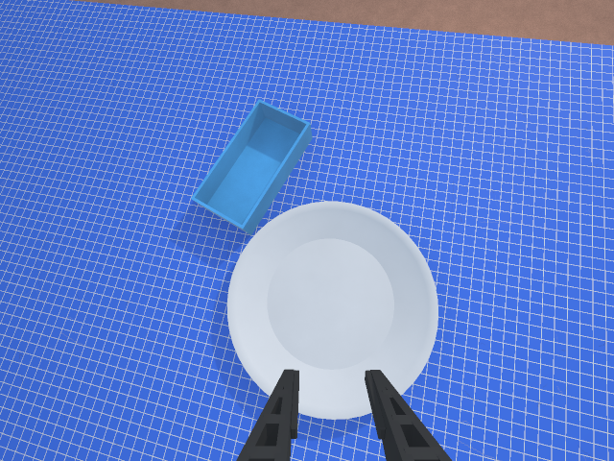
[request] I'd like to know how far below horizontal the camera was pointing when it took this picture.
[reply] 76 deg
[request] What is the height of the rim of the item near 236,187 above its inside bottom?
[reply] 2.3 cm
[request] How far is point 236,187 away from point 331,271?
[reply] 12.1 cm
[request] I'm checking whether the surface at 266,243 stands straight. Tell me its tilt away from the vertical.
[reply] 65 deg
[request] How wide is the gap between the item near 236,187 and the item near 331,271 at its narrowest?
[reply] 0.8 cm
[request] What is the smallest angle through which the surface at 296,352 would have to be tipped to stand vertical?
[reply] 89 deg
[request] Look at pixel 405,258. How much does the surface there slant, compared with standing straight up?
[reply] 66 deg
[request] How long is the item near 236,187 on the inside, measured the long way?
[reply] 10.8 cm
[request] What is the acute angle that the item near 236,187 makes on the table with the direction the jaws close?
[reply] 60 deg
